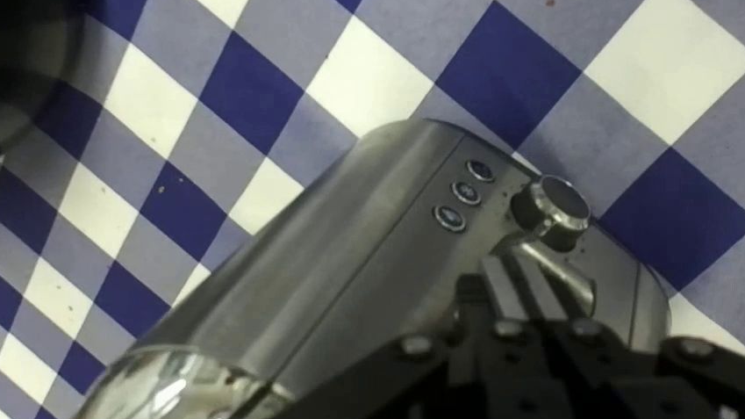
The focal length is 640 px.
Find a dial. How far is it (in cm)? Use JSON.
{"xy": [562, 204], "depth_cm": 21.5}
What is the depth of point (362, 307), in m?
0.155
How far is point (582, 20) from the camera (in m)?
0.240
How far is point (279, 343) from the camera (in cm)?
13.9
